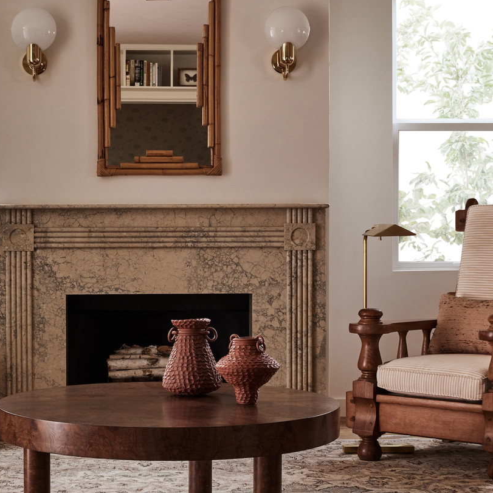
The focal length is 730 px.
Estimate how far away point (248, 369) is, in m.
2.199
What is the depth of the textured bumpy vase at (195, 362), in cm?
235.9
